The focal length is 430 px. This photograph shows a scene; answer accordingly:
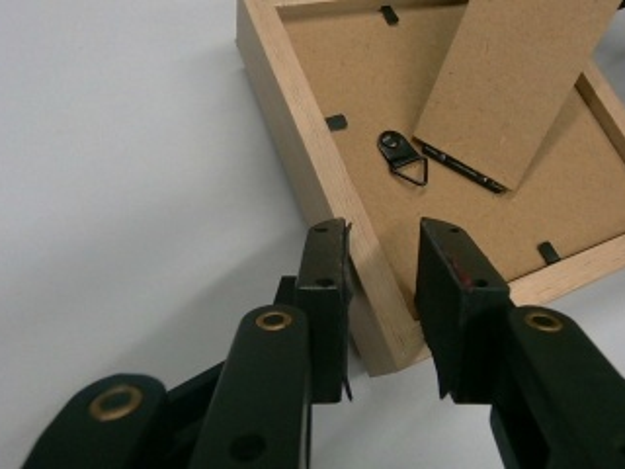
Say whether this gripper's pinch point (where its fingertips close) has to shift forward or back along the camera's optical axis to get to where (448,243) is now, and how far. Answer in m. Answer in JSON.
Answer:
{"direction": "back", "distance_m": 0.030}

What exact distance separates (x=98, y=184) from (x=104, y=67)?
1.77 inches

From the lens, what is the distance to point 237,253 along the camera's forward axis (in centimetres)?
13.3

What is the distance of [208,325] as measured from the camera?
0.12 m

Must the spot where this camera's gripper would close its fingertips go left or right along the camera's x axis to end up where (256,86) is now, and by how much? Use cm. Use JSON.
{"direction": "left", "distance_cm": 3.4}

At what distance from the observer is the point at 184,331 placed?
0.12 meters

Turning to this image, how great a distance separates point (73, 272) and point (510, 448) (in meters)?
0.12

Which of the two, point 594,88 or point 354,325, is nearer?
point 354,325

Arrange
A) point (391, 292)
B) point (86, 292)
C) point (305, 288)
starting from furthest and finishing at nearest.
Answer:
1. point (86, 292)
2. point (391, 292)
3. point (305, 288)

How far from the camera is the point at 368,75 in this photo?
4.95 inches

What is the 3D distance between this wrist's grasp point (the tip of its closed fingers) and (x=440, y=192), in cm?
2.6

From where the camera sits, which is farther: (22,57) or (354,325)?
(22,57)

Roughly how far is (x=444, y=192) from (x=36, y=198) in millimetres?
117

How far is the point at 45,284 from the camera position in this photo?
11.9cm

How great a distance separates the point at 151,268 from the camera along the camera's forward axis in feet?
0.41

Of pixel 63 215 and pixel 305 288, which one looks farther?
pixel 63 215

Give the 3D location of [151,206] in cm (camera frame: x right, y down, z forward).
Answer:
(-4.9, -0.9, 13.3)

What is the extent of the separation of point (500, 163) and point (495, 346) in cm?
6.3

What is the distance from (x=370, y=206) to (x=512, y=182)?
4.3 cm

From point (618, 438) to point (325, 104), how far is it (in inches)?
3.90

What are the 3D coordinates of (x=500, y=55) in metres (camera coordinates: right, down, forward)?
(0.050, -0.048, 0.109)

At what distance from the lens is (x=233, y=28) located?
0.17 meters

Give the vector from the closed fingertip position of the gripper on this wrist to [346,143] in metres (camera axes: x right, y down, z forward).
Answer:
(-0.008, -0.032, 0.001)

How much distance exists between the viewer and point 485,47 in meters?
0.11

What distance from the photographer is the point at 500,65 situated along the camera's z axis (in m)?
0.11

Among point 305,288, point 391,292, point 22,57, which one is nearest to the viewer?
point 305,288

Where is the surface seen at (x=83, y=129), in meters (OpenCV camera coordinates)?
(-0.072, -0.033, 0.139)
